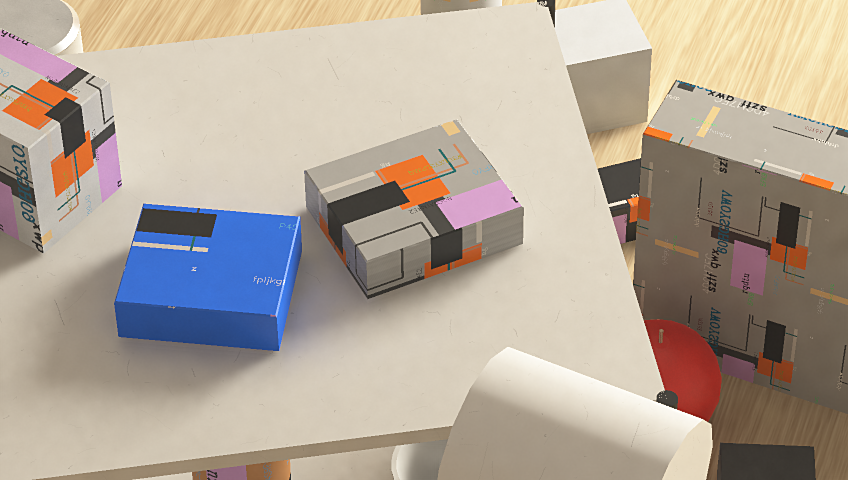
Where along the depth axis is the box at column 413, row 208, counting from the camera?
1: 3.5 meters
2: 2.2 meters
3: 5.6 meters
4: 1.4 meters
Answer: 4: 1.4 meters
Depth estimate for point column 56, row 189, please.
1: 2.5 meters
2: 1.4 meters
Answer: 2: 1.4 meters
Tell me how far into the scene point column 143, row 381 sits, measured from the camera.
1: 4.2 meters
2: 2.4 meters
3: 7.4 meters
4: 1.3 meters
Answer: 4: 1.3 meters
